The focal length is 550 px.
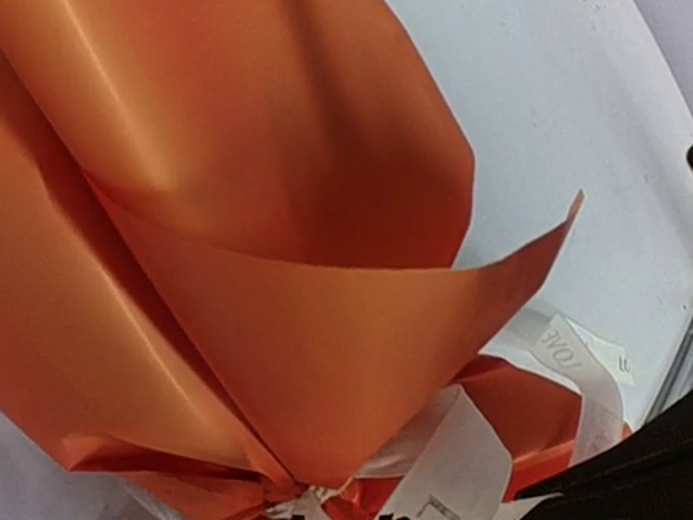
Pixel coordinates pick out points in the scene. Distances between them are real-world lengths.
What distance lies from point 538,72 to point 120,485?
35.0cm

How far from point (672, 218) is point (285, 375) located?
17.98 inches

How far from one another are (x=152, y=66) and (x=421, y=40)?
0.24 m

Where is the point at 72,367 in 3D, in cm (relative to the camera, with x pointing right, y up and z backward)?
(-5.6, -2.2, -10.0)

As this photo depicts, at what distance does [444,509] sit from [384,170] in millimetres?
84

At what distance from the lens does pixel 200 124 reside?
0.291 ft

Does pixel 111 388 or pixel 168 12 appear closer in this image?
pixel 168 12

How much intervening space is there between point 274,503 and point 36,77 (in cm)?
11.6

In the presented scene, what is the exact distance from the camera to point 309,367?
0.10 meters

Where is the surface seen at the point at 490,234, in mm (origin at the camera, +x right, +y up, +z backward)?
(76, 14, -281)

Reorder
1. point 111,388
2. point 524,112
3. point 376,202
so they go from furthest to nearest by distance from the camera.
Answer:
point 524,112 > point 376,202 > point 111,388

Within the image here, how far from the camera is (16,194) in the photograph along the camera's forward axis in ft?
0.28

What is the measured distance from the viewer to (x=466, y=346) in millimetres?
112

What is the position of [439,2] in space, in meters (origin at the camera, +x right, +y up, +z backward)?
(0.057, 0.158, -0.306)

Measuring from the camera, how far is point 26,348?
0.323 feet

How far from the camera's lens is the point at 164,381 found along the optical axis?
0.335 feet

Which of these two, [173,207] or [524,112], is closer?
[173,207]

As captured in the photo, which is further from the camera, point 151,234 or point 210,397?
point 210,397

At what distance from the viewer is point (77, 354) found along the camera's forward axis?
9.9 centimetres

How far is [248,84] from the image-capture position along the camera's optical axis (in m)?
0.10

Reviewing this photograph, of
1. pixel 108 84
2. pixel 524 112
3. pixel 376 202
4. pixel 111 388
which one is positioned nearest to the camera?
pixel 108 84

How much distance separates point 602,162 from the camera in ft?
1.22

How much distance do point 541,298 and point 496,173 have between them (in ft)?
0.24
